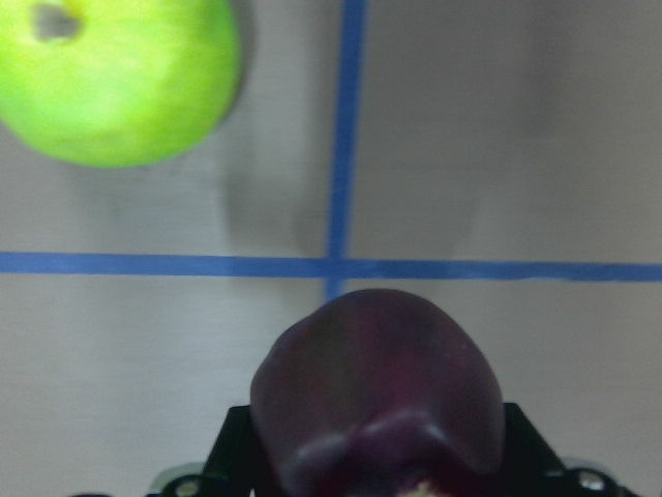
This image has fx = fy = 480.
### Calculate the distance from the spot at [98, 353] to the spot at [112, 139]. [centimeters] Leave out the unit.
12.8

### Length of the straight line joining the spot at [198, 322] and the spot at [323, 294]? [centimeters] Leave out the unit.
6.2

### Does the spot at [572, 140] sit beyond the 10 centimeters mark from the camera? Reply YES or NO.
YES

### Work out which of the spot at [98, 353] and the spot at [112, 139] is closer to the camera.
spot at [112, 139]

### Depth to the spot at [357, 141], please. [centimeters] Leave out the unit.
21.2

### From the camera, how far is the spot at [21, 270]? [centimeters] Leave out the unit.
21.5

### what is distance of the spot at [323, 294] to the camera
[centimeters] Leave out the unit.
23.3

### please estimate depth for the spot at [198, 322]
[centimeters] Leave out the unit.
23.1

